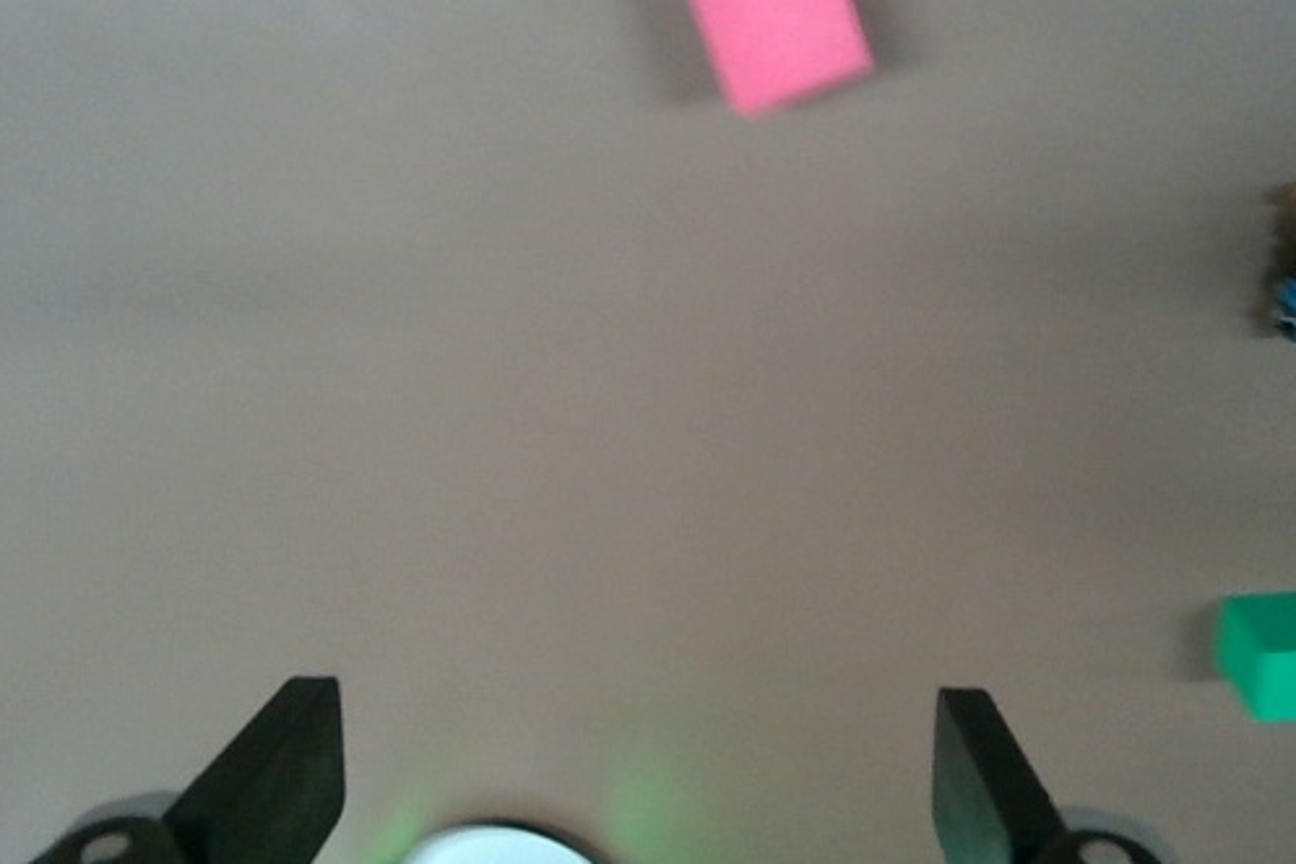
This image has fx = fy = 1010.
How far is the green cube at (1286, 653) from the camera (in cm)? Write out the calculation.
Real span ≈ 6.9 cm
Edge pixels: (1286, 594), (1286, 719)
Span in the image = 719 - 594 = 125 px
Distance = focal length * real span / span in the image = 1010 * 6.9 / 125 = 55.8 cm
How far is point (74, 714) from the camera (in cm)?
66.1
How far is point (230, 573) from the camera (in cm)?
60.9
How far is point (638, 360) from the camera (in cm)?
54.0
